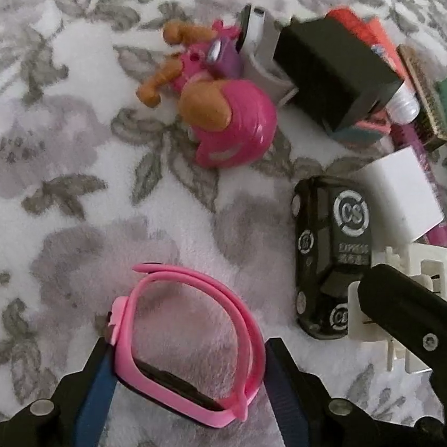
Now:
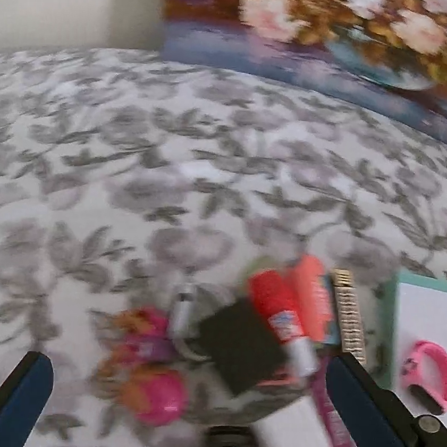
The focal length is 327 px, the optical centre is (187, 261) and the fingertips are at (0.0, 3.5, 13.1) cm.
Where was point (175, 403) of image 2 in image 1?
[263, 126]
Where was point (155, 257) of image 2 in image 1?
[196, 2]
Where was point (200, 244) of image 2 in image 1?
out of view
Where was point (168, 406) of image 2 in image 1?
[258, 125]
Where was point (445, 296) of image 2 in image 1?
out of view
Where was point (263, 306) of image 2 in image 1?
[355, 34]
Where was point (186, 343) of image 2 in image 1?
[261, 62]
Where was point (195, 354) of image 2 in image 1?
[273, 76]
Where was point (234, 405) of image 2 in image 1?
[322, 157]
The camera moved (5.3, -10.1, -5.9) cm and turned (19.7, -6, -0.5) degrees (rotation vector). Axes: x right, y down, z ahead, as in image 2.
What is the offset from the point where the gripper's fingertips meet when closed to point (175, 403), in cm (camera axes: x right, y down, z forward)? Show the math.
In image 1: (263, 126)
Lens distortion: too large to triangulate
Estimated depth ~ 18.9 cm
Right of the camera ~ -0.7 cm
Down from the camera ~ 8.8 cm
From the fingertips = (right, down, depth) - fingertips = (-0.7, 8.8, 18.9) - (0.0, 3.5, 13.1) = (-0.7, 5.3, 5.8) cm
Between the fingers? no
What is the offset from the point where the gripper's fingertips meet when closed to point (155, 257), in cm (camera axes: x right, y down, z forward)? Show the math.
In image 1: (196, 2)
Lens distortion: too large to triangulate
Estimated depth ~ 27.0 cm
Right of the camera = (x - centre x) * depth / focal length = (155 - 187) * 27.0 / 327 = -2.6 cm
Down from the camera = (y - centre y) * depth / focal length = (257 - 261) * 27.0 / 327 = -0.3 cm
From the fingertips = (right, down, depth) - fingertips = (-2.6, -0.3, 27.0) - (0.0, 3.5, 13.1) = (-2.6, -3.8, 13.9) cm
Between the fingers? no
